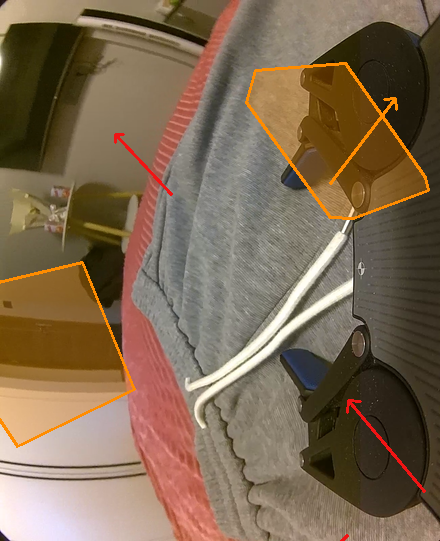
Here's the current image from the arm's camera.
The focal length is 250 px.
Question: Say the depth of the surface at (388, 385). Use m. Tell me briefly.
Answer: Depth: 0.05m.

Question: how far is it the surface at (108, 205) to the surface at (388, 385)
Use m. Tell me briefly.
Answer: Roughly 2.03m in a straight line.

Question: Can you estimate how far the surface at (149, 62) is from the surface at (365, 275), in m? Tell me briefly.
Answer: About 1.95m apart.

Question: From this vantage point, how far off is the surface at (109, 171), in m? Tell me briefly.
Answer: Somewhere near 1.66m.

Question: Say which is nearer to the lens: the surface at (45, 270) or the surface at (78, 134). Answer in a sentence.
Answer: It's the surface at (78, 134).

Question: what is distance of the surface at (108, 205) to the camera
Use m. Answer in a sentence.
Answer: That's 1.77m.

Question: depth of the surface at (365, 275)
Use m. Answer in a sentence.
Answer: I'd estimate 0.06m.

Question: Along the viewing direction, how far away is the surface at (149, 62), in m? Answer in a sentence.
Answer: The surface at (149, 62) sits about 1.26m away.

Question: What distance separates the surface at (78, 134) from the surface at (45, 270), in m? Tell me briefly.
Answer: Straight line: 1.19m.

